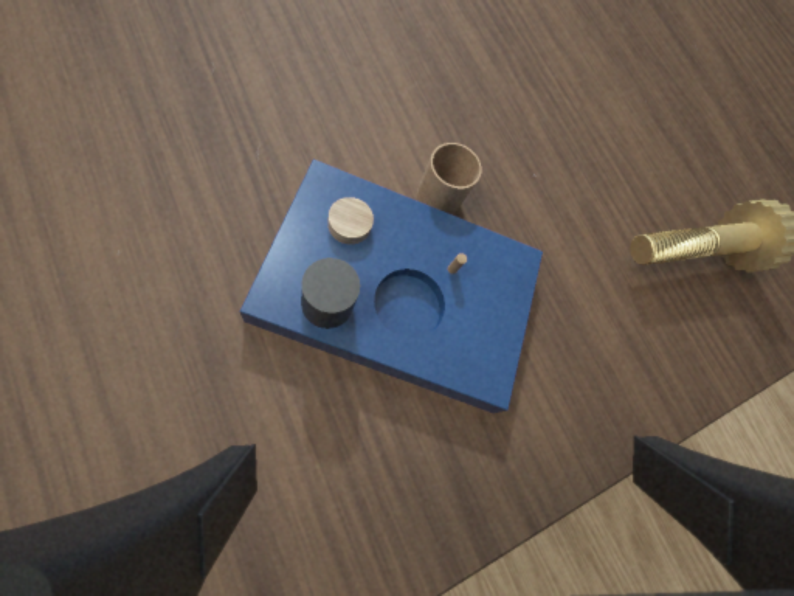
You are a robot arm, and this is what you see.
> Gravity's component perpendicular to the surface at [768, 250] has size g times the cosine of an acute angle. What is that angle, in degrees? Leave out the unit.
89
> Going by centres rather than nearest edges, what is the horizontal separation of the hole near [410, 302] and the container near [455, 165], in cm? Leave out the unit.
8
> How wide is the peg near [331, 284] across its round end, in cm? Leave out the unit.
3
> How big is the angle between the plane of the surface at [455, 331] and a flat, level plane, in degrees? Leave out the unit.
0
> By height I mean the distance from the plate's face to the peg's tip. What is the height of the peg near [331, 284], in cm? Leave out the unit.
3
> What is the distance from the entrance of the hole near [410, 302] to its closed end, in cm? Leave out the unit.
1
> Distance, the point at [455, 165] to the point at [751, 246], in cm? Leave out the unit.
20
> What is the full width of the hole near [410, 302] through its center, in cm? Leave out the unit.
4
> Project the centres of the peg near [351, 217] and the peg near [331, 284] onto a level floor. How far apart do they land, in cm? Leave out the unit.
5
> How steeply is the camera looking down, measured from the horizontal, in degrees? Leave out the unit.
68
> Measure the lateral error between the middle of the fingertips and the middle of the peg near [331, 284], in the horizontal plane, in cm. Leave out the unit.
8
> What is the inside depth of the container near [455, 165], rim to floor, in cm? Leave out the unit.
4
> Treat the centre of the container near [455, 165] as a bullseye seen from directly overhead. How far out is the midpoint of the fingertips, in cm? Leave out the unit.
16
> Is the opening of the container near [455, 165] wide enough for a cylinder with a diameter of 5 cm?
no
